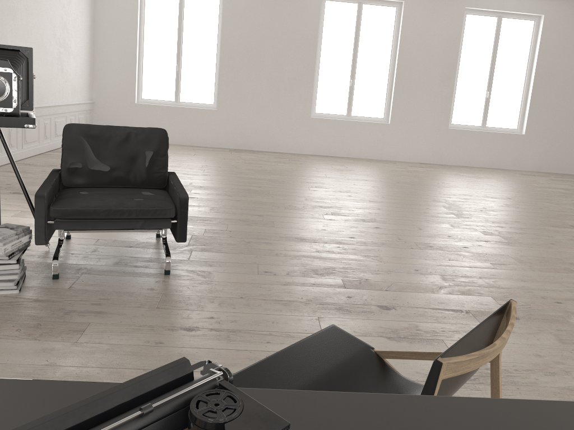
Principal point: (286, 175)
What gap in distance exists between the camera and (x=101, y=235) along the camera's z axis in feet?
14.0

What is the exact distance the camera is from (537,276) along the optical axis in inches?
163

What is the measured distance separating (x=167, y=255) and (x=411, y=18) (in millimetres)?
8893

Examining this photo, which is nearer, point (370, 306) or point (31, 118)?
point (370, 306)

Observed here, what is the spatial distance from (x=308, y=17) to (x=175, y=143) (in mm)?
3961

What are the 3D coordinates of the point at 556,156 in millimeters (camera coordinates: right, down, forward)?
(6201, -436, 11408)

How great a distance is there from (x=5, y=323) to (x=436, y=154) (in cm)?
995

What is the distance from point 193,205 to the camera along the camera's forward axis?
18.2ft

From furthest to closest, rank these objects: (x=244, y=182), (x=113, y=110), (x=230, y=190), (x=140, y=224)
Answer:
(x=113, y=110) → (x=244, y=182) → (x=230, y=190) → (x=140, y=224)

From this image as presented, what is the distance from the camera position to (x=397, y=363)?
259 cm

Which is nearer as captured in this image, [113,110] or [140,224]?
[140,224]

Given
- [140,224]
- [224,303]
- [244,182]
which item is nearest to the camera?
[224,303]

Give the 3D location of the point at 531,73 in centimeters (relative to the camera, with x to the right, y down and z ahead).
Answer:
(551, -229, 1116)

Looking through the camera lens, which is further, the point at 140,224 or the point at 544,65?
the point at 544,65

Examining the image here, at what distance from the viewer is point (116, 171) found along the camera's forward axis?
3.92 meters

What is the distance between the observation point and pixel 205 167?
8.14m

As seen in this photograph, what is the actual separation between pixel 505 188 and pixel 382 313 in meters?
6.26

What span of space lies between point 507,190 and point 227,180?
476 cm

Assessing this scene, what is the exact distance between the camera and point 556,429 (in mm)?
751

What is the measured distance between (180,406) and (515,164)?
39.6 feet

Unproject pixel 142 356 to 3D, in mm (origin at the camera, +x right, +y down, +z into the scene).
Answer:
(-719, 899, 2459)

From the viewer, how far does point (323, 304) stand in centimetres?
324

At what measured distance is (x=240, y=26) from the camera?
10491 mm
